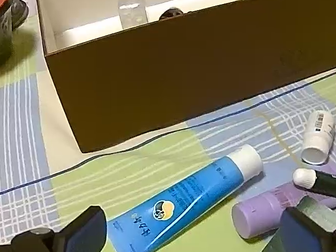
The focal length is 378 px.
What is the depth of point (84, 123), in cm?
32.8
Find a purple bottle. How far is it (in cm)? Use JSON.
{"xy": [268, 209], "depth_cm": 26.8}
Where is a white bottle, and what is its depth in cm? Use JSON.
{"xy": [319, 138], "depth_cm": 31.7}
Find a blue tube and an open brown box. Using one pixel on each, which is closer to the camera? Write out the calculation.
Blue tube: pixel (187, 204), depth ≈ 28.9 cm
Open brown box: pixel (202, 62), depth ≈ 33.5 cm
Compare the depths: 28.9 < 33.5
Closer to the camera: blue tube
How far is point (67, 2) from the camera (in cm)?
48.2
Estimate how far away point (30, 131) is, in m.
0.378
